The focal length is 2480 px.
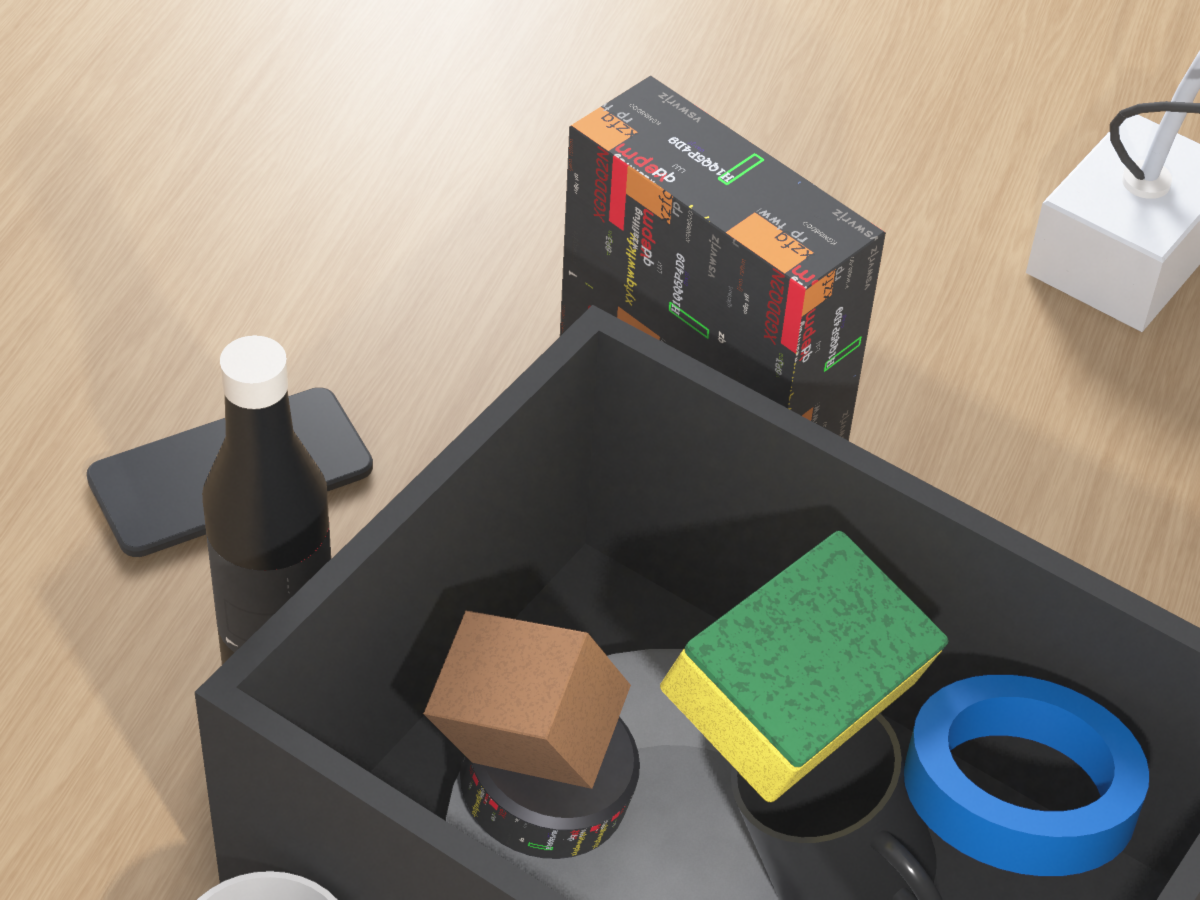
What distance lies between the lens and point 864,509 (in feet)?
3.924

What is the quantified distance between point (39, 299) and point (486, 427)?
40.3 centimetres

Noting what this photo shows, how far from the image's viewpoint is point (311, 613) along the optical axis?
3.638 feet

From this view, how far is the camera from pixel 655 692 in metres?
1.277

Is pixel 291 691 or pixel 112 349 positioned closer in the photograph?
pixel 291 691

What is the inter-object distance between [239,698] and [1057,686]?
0.379m

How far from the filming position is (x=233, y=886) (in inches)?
43.76

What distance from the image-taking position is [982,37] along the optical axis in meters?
1.671

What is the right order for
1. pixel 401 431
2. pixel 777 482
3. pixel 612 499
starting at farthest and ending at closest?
pixel 401 431, pixel 612 499, pixel 777 482

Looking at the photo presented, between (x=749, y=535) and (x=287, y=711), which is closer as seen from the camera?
(x=287, y=711)

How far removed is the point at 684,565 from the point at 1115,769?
0.287m

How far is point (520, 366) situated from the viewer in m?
1.449

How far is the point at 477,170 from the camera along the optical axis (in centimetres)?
156.1

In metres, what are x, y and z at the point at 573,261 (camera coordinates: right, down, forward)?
(-0.015, -0.104, 1.361)

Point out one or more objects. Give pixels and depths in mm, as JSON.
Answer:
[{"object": "sponge", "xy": [802, 664], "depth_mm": 1104}]

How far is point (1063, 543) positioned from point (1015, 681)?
236mm

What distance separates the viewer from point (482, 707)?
113.9 centimetres

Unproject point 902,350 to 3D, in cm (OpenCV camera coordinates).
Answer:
(18.0, -5.9, 147.2)
